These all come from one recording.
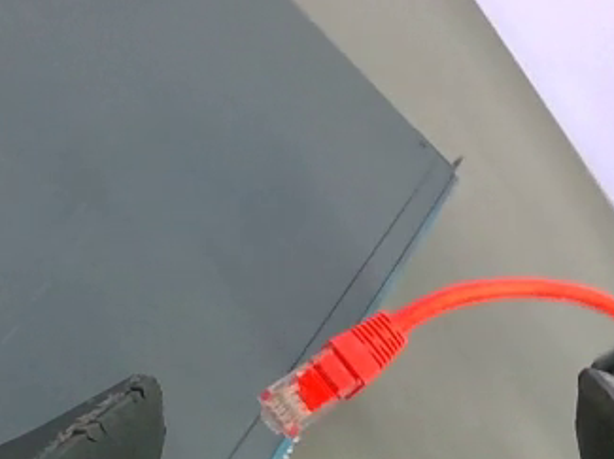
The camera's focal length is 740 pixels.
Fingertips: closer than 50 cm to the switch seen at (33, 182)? Yes.
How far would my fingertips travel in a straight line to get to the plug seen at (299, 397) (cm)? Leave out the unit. 2.4
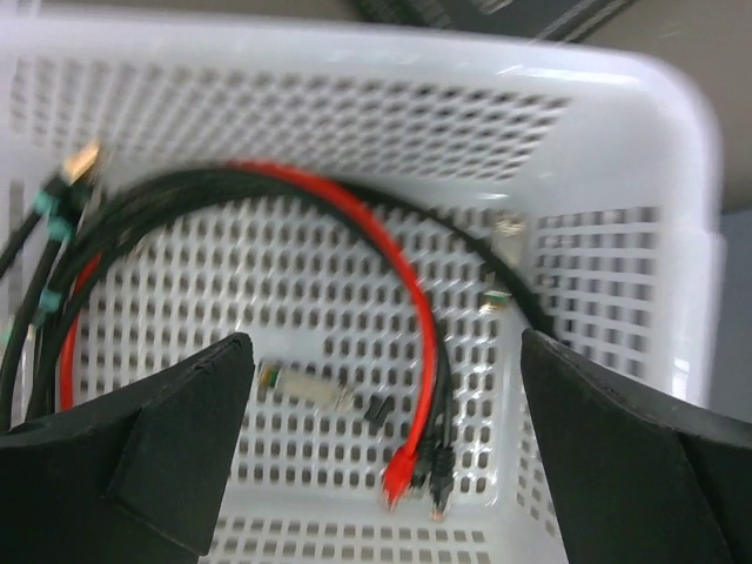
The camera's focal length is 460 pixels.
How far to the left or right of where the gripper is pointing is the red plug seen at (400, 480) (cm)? right: 0.9
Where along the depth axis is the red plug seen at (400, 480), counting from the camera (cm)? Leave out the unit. 25.3
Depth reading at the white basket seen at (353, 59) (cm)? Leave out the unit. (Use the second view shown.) 16.0
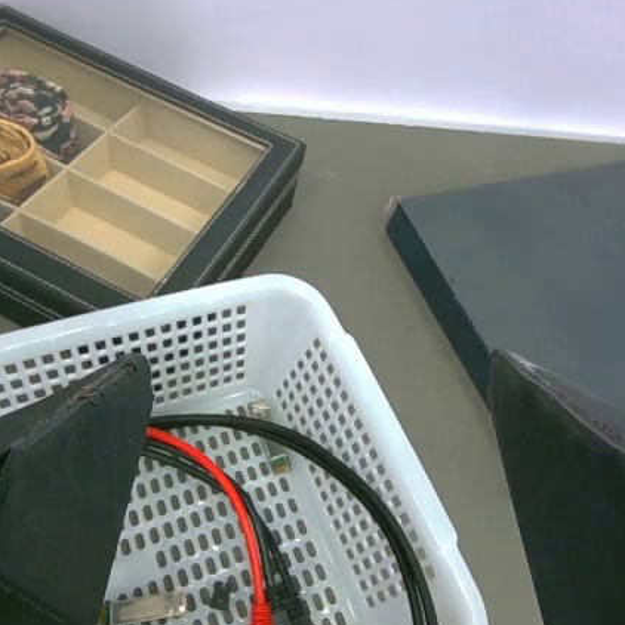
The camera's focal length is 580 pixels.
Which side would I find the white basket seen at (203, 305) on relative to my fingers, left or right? left
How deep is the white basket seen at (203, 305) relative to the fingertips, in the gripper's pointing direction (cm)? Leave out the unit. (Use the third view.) 14.8
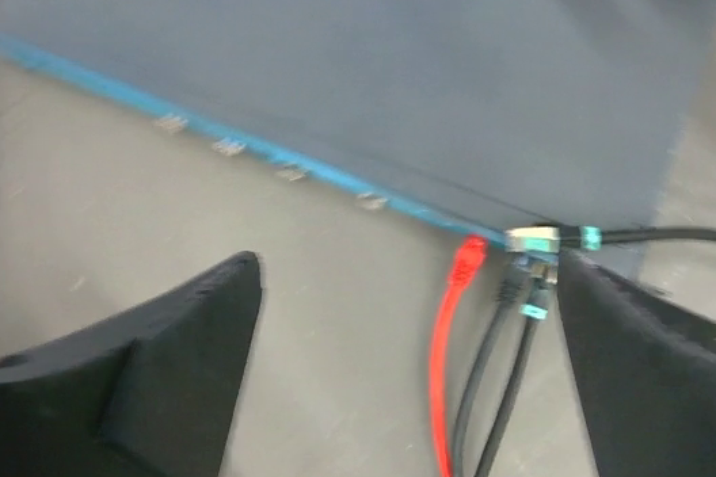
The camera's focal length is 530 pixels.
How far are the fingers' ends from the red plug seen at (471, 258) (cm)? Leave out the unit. 15.1
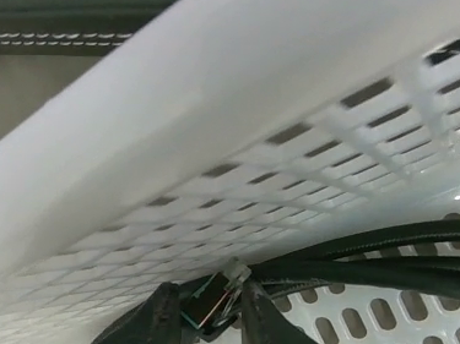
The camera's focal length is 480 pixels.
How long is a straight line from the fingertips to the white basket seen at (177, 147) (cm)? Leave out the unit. 8.5
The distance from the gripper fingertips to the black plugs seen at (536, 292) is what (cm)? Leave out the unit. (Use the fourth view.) 15.4
